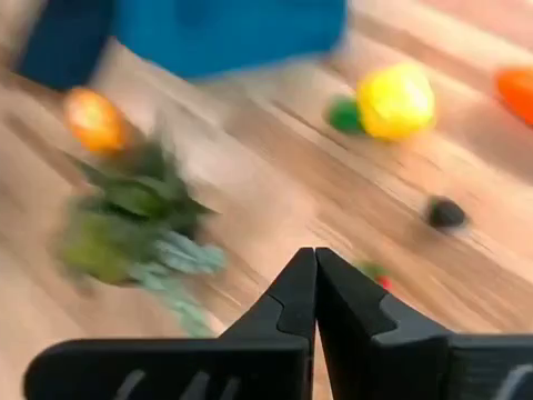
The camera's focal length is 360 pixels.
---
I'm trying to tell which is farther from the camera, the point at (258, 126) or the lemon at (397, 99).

point at (258, 126)

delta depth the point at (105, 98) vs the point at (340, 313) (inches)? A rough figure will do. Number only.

12

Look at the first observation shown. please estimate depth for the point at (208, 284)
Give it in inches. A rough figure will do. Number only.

13

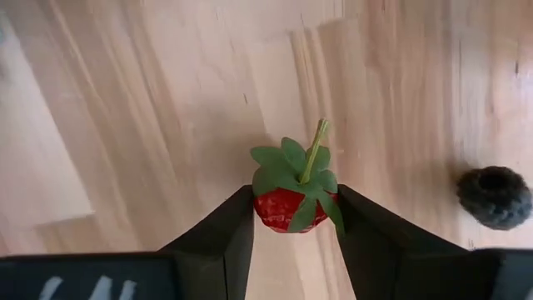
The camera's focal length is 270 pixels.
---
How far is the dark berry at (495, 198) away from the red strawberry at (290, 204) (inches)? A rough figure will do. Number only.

3

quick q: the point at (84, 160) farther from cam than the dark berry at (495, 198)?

Yes

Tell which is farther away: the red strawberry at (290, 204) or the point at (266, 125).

point at (266, 125)

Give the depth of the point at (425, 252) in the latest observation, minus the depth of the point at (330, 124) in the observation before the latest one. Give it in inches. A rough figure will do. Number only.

-10

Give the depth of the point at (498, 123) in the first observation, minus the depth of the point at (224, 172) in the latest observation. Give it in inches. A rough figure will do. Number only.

5

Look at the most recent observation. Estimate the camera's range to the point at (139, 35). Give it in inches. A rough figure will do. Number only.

4

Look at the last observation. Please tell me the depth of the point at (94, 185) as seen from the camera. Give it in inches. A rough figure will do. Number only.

5

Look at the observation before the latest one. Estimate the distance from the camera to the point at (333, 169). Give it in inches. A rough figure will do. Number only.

12

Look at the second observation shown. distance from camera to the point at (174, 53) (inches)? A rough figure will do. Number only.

4

